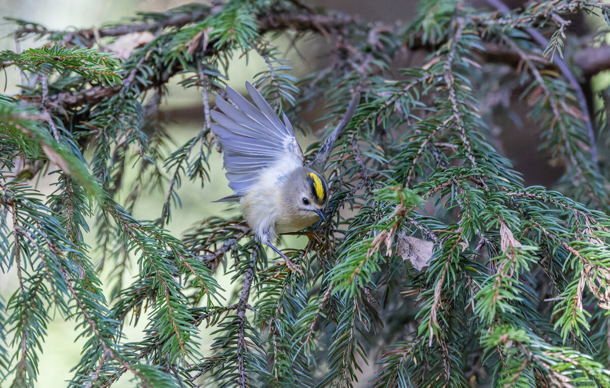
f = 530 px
the dried leaf at pixel (129, 43) distance from lens (m):
0.292
the bird at pixel (271, 168) distance from lens (m):
0.287
the spot at pixel (432, 14) distance from lens (m):
0.304
the spot at pixel (122, 124) distance from lens (m):
0.251
the spot at pixel (604, 265) distance from lens (m):
0.175
the spot at pixel (509, 200) distance from lens (m):
0.201
range the bird at pixel (271, 168) to the spot at pixel (509, 200) (m):
0.130
range the spot at pixel (122, 124) to the dried leaf at pixel (129, 43) (m):
0.066
